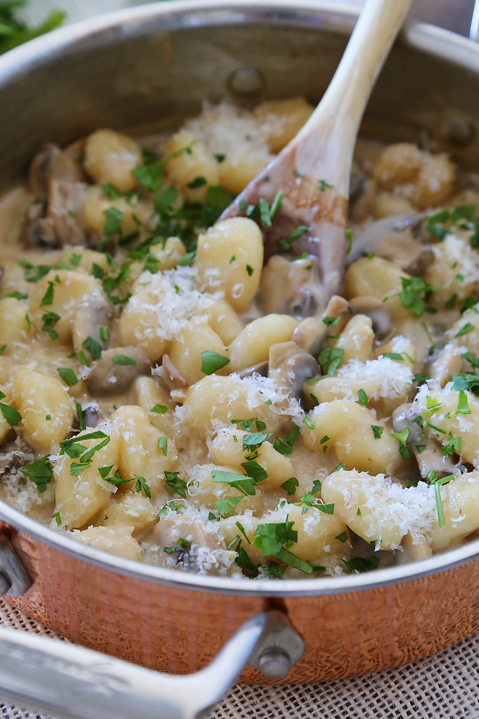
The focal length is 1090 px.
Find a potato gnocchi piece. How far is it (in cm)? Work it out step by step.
Pixel: (378, 505)
Opposite edges: (321, 488), (431, 521)
Size in the image = √((431 - 321)² + (521 - 488)²) = 115 px
Actual size ≈ 3.1 cm
Distance from the camera = focal length · actual size / size in the image = 1090 · 3.1 / 115 = 29.4 cm
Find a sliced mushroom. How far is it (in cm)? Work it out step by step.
Pixel: (394, 244)
Opposite edges: (356, 238), (431, 250)
Size in the image = √((431 - 356)² + (250 - 238)²) = 76 px
Actual size ≈ 2.7 cm
Distance from the camera = focal length · actual size / size in the image = 1090 · 2.7 / 76 = 38.7 cm
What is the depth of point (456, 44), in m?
0.389
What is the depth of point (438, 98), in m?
0.407
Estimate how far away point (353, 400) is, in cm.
32.9
